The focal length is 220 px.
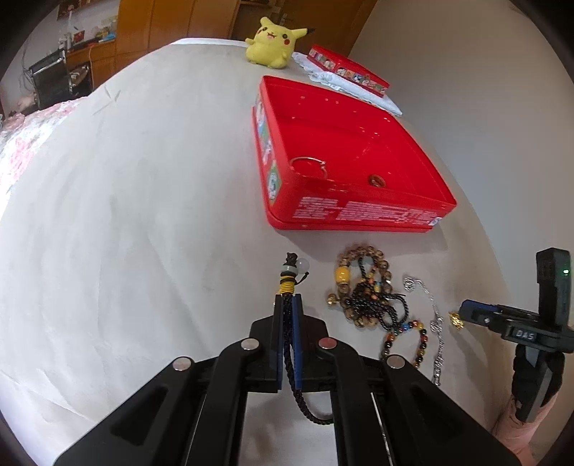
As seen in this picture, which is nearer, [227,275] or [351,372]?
[351,372]

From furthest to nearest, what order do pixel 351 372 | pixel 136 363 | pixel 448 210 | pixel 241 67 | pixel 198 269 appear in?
pixel 241 67, pixel 448 210, pixel 198 269, pixel 136 363, pixel 351 372

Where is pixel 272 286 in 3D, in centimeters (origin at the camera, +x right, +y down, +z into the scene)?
(-1.1, 3.4, 17.4)

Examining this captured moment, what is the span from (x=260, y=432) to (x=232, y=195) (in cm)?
20.7

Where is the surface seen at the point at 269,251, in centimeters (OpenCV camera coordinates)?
(-1.5, 0.6, 18.9)

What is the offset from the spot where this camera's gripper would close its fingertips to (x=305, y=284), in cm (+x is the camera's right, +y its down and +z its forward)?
(1.6, 0.0, 5.3)

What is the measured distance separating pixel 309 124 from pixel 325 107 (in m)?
0.04

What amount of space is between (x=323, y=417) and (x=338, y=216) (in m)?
0.18

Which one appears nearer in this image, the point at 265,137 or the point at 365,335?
the point at 365,335

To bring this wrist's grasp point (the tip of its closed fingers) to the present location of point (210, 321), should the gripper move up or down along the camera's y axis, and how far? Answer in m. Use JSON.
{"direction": "down", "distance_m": 0.021}

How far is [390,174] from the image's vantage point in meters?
0.33

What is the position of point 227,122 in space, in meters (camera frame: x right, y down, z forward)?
(-0.083, -0.171, 0.268)

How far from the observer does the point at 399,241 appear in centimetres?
25.1

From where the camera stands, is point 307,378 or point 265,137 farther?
point 265,137

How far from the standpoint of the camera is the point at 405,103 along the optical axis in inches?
48.06

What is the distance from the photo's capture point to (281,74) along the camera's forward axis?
0.46 meters

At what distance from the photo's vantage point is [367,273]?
0.690 feet

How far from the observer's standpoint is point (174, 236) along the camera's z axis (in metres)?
0.17

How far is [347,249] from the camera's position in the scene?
0.714ft

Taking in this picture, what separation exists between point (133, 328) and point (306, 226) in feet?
0.56

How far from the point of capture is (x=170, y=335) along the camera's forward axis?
130mm

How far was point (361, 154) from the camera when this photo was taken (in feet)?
1.09

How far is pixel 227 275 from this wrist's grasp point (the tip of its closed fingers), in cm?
6.0

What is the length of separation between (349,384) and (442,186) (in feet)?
1.02

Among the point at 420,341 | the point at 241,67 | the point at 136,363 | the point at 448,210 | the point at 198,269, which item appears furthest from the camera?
the point at 241,67

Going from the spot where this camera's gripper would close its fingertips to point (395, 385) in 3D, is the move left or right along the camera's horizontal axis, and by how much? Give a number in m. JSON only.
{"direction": "right", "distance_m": 0.034}

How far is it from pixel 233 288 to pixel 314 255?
0.08 metres
